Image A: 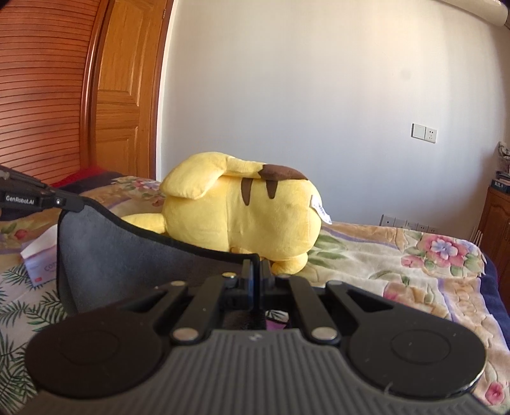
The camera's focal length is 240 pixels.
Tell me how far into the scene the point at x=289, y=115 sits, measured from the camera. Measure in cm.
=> 142.0 cm
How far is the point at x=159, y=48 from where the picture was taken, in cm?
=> 149.4 cm
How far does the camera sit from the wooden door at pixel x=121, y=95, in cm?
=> 135.8 cm
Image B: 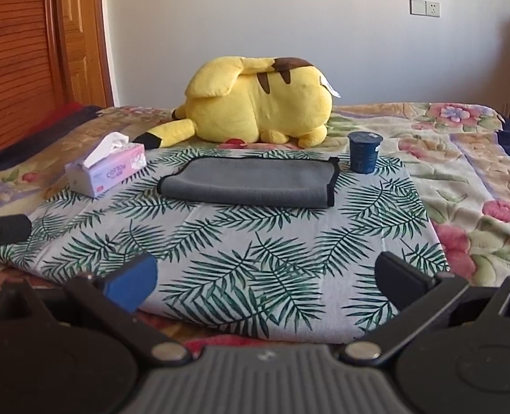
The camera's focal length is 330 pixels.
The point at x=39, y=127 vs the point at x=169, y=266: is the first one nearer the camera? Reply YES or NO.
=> NO
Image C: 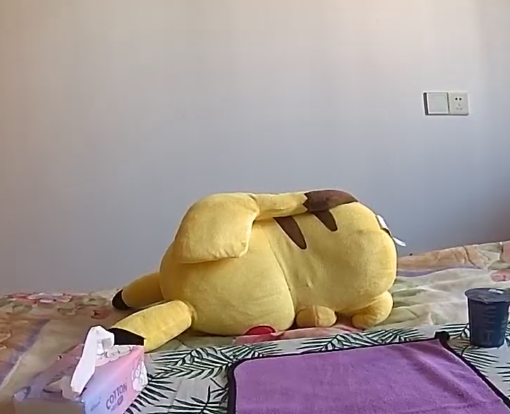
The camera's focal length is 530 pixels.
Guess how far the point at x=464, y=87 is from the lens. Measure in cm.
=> 186.3 cm
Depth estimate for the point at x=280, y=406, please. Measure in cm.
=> 51.9 cm
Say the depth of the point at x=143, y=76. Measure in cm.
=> 184.6 cm
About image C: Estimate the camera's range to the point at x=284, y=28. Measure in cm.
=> 183.8 cm
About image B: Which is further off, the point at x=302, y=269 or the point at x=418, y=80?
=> the point at x=418, y=80
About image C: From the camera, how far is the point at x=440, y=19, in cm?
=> 183.8 cm
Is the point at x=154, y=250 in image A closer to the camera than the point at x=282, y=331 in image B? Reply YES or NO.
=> YES
